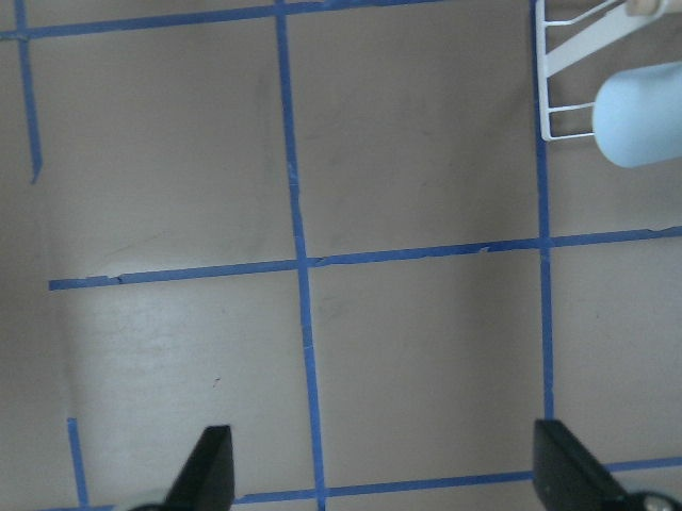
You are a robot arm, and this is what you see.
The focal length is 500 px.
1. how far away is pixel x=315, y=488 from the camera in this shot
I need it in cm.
51.2 cm
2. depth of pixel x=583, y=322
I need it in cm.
49.4 cm
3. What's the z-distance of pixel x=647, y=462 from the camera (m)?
0.510 m
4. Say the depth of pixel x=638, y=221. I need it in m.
0.483 m
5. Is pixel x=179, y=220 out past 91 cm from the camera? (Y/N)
N
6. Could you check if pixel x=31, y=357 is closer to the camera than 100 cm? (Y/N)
Y
